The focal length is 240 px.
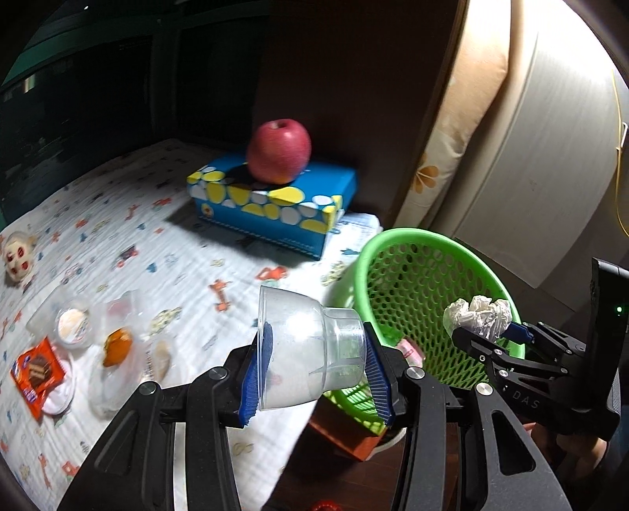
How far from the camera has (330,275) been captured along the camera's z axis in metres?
0.321

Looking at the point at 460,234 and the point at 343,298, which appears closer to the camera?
the point at 343,298

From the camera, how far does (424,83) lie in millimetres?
246

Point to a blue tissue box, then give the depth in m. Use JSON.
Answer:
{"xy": [271, 204], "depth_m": 0.290}

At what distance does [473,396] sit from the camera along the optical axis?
6.2cm

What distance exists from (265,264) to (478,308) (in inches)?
10.11

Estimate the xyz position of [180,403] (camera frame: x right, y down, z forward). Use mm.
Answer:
(-46, 47, 65)

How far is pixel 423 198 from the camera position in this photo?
65.4 cm

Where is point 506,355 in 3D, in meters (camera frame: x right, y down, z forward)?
(0.139, 0.063, 0.125)

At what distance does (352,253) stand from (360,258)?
82 mm

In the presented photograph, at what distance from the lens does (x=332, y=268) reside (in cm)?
33.0

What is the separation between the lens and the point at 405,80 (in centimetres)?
25.6

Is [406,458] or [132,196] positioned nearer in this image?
[406,458]

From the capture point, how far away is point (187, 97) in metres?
0.538

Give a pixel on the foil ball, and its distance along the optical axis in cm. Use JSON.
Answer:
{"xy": [478, 315], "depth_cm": 16.6}

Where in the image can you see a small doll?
[18,260]

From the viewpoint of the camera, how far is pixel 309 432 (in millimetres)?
434

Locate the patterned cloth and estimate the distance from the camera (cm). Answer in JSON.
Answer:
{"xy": [157, 252], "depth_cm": 31.0}

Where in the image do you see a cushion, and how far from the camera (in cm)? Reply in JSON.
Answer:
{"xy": [460, 110], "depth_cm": 44.0}

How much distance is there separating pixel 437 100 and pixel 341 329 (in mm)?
359

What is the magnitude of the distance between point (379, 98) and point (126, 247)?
1.507 feet

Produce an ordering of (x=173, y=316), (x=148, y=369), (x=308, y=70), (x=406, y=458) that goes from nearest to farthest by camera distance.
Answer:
(x=406, y=458)
(x=148, y=369)
(x=173, y=316)
(x=308, y=70)

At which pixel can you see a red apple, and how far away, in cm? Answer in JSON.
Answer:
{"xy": [279, 151], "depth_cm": 26.1}
